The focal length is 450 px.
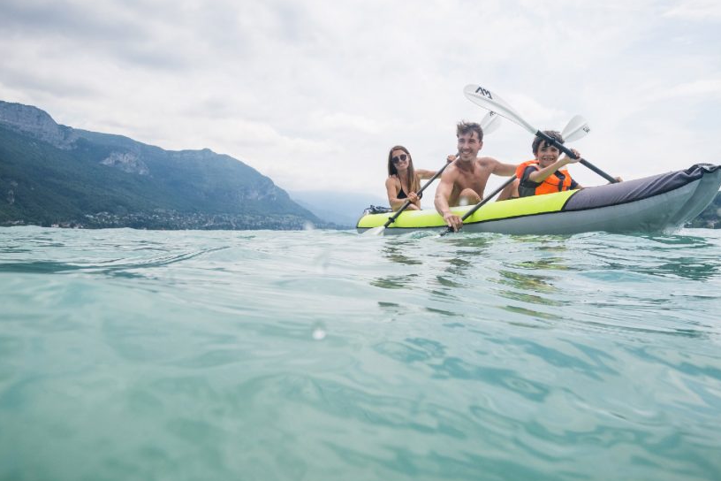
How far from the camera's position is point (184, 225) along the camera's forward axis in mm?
78834

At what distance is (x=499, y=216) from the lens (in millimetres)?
8206

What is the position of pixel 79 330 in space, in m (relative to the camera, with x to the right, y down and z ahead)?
(-1.23, 0.40, 2.04)

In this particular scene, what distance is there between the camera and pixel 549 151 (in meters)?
9.50

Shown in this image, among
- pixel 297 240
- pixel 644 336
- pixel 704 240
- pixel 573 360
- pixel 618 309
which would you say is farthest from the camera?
pixel 297 240

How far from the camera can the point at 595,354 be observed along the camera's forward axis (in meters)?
2.15

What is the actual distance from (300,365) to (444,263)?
3586 mm

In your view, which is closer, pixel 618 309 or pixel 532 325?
pixel 532 325

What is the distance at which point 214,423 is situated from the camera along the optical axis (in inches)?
57.4

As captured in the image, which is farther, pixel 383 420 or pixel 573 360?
pixel 573 360

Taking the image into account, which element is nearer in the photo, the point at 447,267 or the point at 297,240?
the point at 447,267

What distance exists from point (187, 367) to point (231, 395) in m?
0.29

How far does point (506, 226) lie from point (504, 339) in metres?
6.15

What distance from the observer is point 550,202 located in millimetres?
7661

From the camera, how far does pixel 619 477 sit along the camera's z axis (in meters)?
1.25

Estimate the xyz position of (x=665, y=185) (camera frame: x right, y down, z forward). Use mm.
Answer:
(4565, -814, 6466)

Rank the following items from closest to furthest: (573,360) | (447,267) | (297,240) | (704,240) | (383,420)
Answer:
(383,420) → (573,360) → (447,267) → (704,240) → (297,240)

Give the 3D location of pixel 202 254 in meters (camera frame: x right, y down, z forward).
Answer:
(-2.28, 0.21, 6.71)

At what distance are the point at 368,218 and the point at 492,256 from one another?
730 cm

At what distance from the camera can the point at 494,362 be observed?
79.1 inches

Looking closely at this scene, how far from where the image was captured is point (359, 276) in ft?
14.5

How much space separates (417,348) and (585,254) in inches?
169

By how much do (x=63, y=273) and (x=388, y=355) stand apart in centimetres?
267
